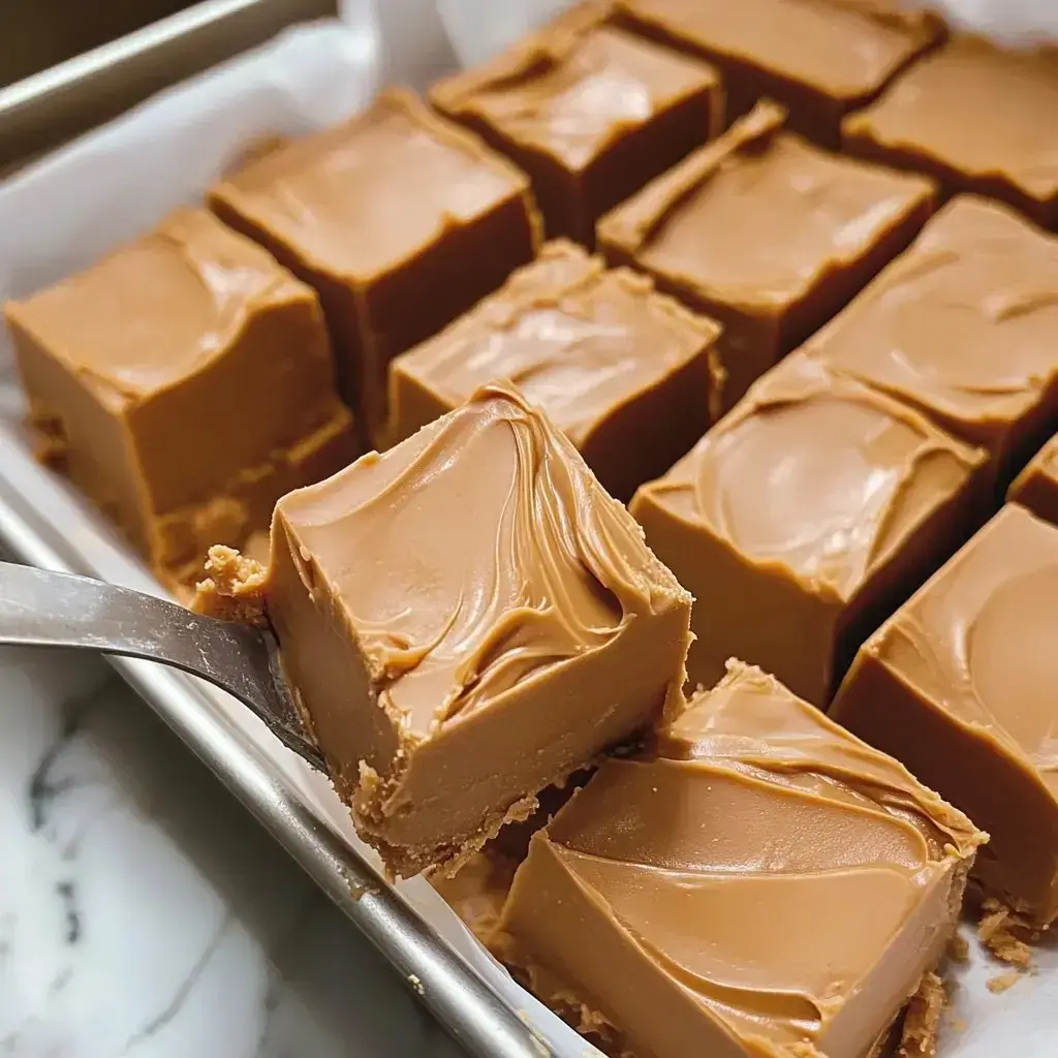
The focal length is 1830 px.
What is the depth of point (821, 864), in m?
0.187
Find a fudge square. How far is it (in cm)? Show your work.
Position in the image: (468, 626)
Edge pixels: (412, 872), (515, 394)
Size in pixels = sqrt((515 - 412)^2 + (872 - 394)^2) = 489 px
Real size ≈ 5.0 cm
Distance from the camera = focal length * real size / size in pixels = 1830 * 5.0 / 489 = 18.7 cm
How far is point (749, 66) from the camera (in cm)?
28.7
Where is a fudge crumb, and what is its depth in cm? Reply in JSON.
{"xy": [231, 587], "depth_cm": 19.8}
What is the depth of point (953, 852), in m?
0.189
